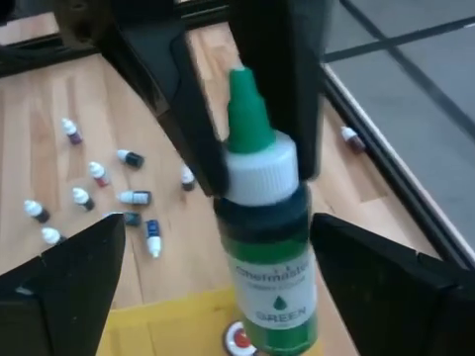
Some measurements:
1. Teleop question: on the wrist feed, do I drive up or down to aim at the bottle located at (261, 209)?
up
2. In which lateral direction, left or right, does the bottle located at (261, 209) sit relative to the gripper?
right
